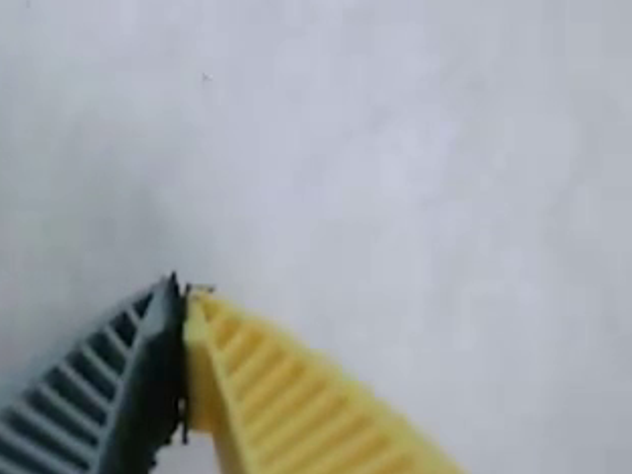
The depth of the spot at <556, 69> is 0.153 m.
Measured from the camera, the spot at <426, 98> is 0.152 m away.
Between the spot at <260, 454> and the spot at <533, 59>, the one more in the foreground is the spot at <260, 454>.
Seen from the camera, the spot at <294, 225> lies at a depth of 0.149 m.
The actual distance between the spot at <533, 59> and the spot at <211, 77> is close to 0.054 m.
